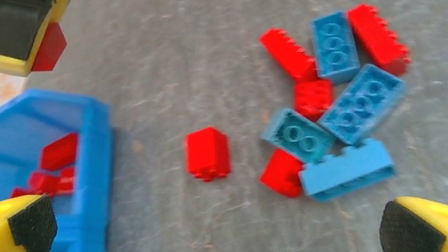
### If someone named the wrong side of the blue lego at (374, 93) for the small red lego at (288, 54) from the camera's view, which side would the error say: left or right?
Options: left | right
right

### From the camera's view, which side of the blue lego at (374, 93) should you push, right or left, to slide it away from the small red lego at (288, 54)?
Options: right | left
left

